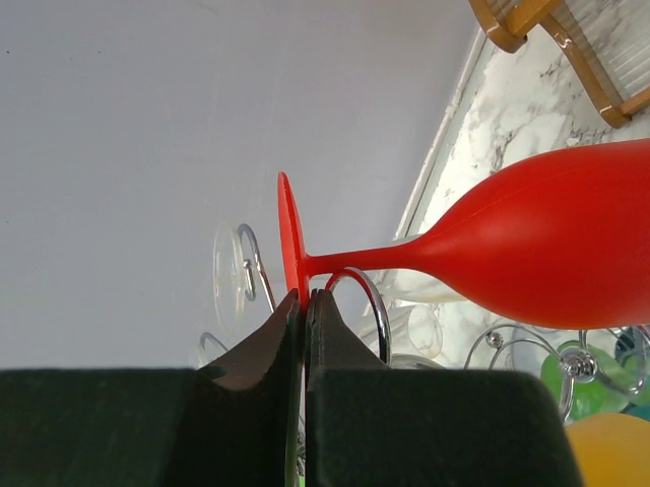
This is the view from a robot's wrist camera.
For this image, determine the depth of point [495, 384]. Tell me briefly.
=> From where the picture was taken, point [495, 384] is about 0.033 m away.
What's the z-distance of point [559, 234] from the camera? Tell me briefly.
=> Point [559, 234] appears at a camera distance of 0.140 m.
What depth does the camera see point [216, 320] at? Tell me briefly.
=> In camera coordinates, point [216, 320] has a depth of 0.544 m.
Find the distance between point [482, 223] and point [559, 234]. Tell me briefly.
=> The 3D distance between point [482, 223] and point [559, 234] comes to 0.026 m.
Distance, point [342, 60] to point [216, 320]? Tell me briefly.
=> Measured point to point, point [342, 60] and point [216, 320] are 0.366 m apart.
For this image, determine the depth of point [342, 60]. Tell me briefly.
=> Measured from the camera, point [342, 60] is 0.446 m away.
What's the length of the vector from point [424, 79] to point [495, 384]? Tell me briefly.
=> The straight-line distance between point [424, 79] and point [495, 384] is 0.539 m.
the depth at point [424, 79]? Tell me briefly.
=> In this image, the depth of point [424, 79] is roughly 0.508 m.
